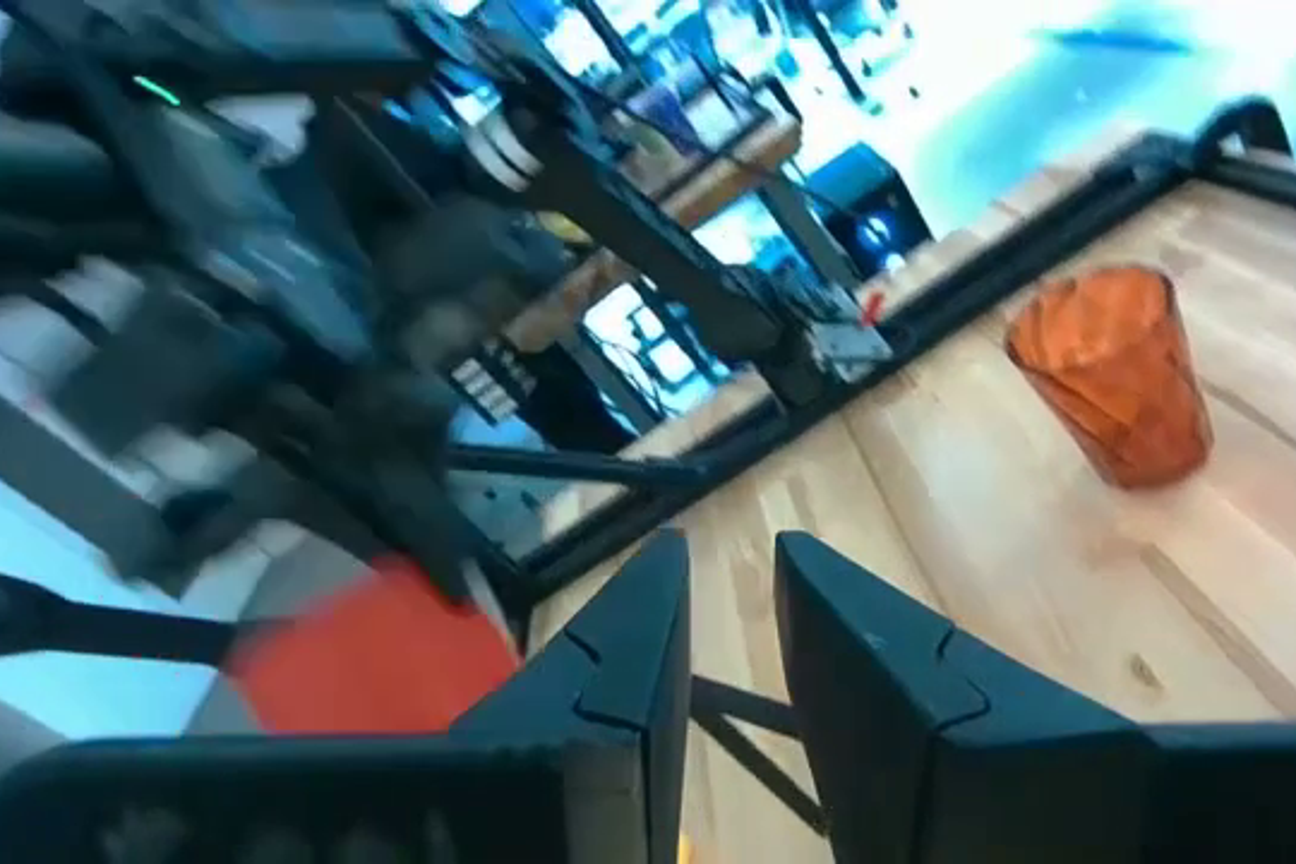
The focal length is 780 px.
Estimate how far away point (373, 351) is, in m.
0.259
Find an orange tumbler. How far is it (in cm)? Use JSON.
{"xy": [1098, 320], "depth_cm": 48.3}
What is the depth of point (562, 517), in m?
0.917
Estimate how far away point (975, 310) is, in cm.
70.0
